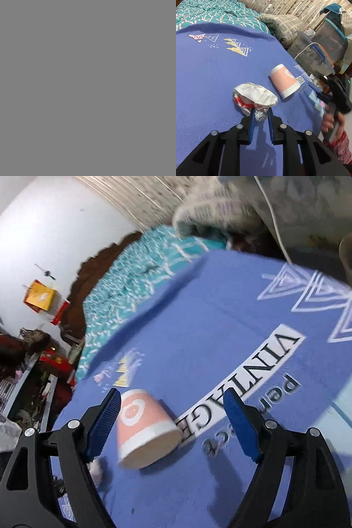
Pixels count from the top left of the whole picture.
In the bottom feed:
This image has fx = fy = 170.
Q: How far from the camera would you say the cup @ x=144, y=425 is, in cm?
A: 14.2
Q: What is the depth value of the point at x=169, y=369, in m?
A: 0.249
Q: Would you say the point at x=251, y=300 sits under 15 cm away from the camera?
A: nope
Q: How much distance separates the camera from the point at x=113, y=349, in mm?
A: 504
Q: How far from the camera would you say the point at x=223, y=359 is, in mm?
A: 185
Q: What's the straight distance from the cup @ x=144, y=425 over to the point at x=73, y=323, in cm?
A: 220.0
